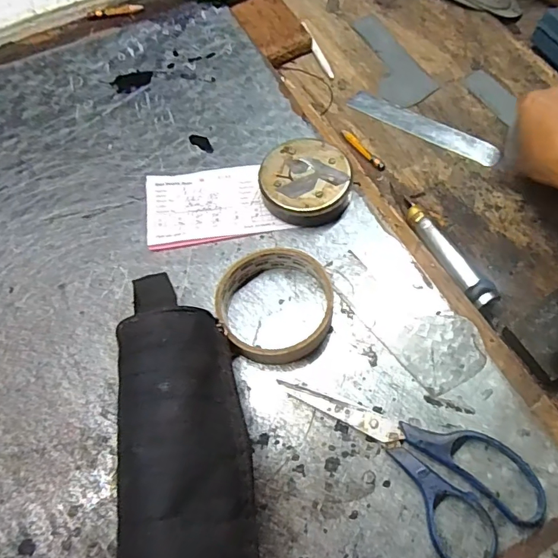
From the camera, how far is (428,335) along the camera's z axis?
333 mm

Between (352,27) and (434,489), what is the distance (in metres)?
0.486

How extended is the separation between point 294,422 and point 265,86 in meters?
0.318

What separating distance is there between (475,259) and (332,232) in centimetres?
12.7

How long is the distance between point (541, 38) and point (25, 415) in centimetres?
60.5

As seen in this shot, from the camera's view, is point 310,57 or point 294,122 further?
point 310,57

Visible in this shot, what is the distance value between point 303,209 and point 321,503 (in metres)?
0.212

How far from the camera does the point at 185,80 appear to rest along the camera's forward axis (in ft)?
1.561

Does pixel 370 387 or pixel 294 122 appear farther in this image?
pixel 294 122

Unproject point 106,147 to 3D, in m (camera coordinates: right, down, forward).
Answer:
(-0.153, -0.119, 0.444)

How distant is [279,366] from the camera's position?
0.338 m

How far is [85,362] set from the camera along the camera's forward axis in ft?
1.162

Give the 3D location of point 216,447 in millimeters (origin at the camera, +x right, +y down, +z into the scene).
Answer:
(-33, 93, 264)

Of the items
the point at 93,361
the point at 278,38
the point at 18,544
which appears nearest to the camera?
the point at 18,544

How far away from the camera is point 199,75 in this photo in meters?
0.477

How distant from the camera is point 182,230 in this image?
39.3 cm

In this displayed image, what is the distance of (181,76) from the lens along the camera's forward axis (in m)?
0.480

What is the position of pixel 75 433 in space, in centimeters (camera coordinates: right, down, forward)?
(-13.5, 10.4, 33.2)

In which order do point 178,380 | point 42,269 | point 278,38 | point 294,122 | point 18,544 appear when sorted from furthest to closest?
1. point 278,38
2. point 294,122
3. point 42,269
4. point 18,544
5. point 178,380

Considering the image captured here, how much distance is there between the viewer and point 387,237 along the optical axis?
0.377 meters

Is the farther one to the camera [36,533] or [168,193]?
[168,193]

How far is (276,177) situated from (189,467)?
0.231 m

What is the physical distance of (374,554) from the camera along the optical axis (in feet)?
0.918
